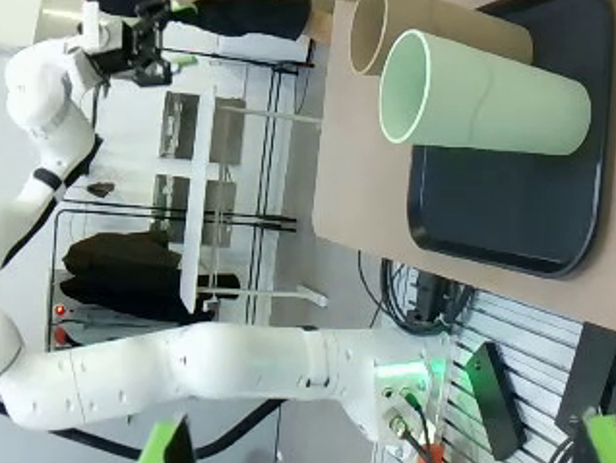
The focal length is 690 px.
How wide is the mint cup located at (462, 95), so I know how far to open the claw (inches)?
Somewhere near 2.9 in.
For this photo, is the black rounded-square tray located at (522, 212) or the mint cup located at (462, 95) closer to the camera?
It looks like the mint cup is nearer.
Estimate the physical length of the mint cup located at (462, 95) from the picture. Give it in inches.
Roughly 6.8 in.
